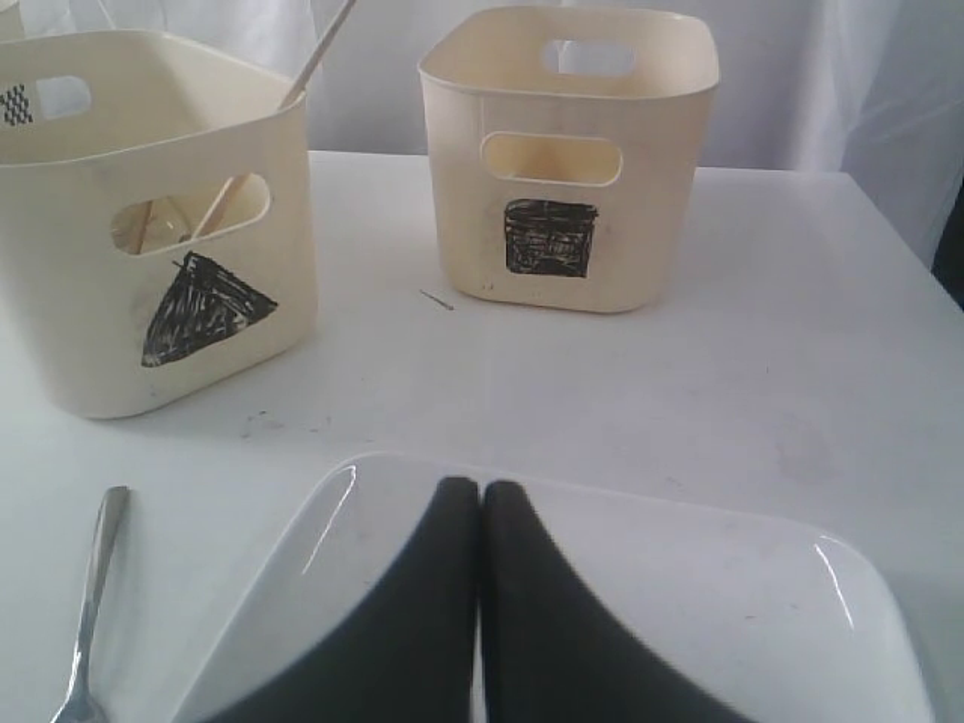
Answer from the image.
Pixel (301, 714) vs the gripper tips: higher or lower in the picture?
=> Lower
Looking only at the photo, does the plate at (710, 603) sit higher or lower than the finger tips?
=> Lower
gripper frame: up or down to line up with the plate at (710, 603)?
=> Down
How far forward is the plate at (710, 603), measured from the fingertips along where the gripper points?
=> Roughly 0.150 m
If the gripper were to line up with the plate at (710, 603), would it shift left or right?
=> Right
